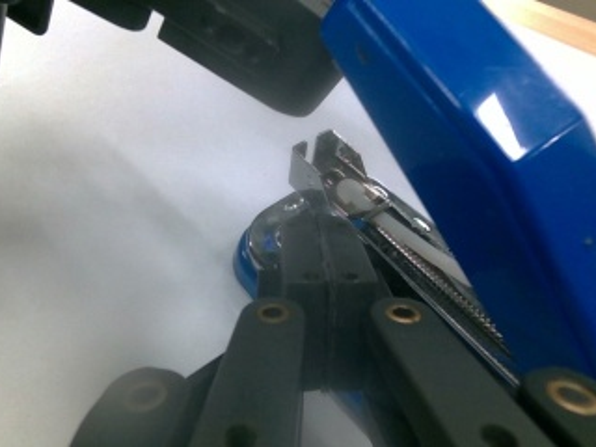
The blue stapler at pixel (500, 187) sits 6.2 cm from the camera.
Looking through the camera, the spot at pixel (270, 256) is about 11.1 cm away.
The blue stapler at pixel (500, 187) lies at a distance from the spot at pixel (347, 412) of about 6.9 cm.
Looking at the spot at pixel (347, 412) and the spot at pixel (479, 27), the one further back is the spot at pixel (347, 412).
